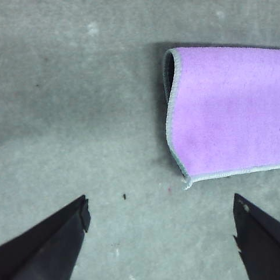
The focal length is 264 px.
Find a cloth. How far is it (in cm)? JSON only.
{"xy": [247, 111], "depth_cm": 26.8}
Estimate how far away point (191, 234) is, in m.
0.26
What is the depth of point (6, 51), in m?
0.19
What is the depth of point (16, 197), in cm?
19.4
